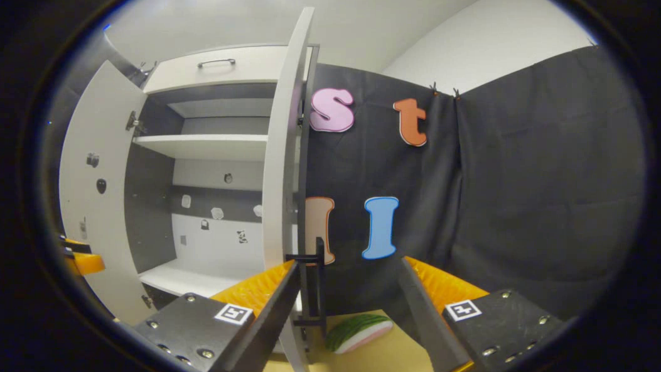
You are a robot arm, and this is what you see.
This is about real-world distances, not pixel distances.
[request] The spot at pixel (381, 124) is how far from the spot at pixel (214, 223)?
[reply] 0.823 m
[request] Distance, the spot at pixel (452, 263) to the spot at pixel (409, 170)?
[reply] 0.596 m
[request] What's the z-distance of the spot at pixel (400, 317) from the camera?
[reply] 0.796 m
[request] How far off is the spot at pixel (456, 210) from the spot at pixel (400, 317)?
[reply] 0.696 m
[request] What's the depth of the spot at pixel (432, 177) in this frame?
[reply] 0.862 m
[request] Depth estimate for the spot at pixel (409, 170), please.
[reply] 0.856 m
[request] Need the farther of the spot at pixel (452, 263) and the spot at pixel (214, 223) from the camera.
[reply] The spot at pixel (452, 263)
